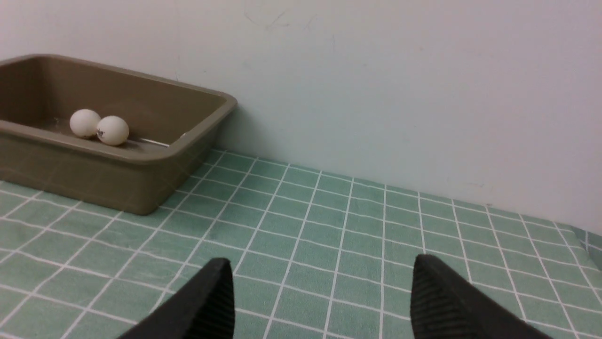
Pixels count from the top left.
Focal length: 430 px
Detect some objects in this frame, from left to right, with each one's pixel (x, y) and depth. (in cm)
1. white ball: [83, 123], 57.3 cm
2. white ball: [112, 130], 56.9 cm
3. brown plastic bin: [173, 125], 60.8 cm

